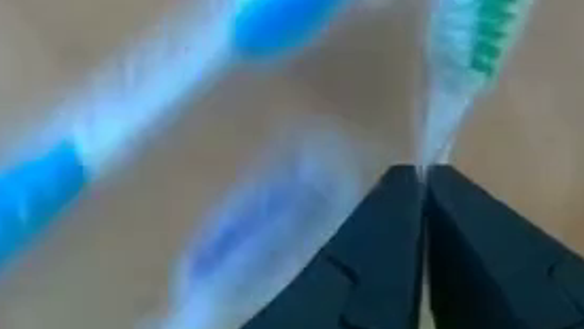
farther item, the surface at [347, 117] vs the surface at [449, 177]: The surface at [347, 117]
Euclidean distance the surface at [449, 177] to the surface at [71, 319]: 8 centimetres
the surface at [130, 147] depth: 14 centimetres
